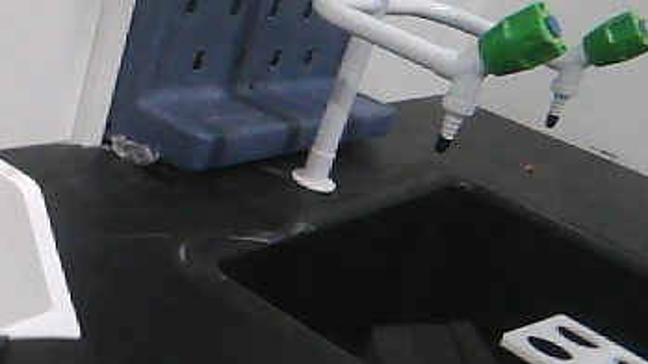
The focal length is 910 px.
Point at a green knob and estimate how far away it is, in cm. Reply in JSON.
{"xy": [526, 39], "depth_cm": 62.6}
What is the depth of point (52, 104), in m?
0.783
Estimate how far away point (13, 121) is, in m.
0.756
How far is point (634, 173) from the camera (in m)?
1.338
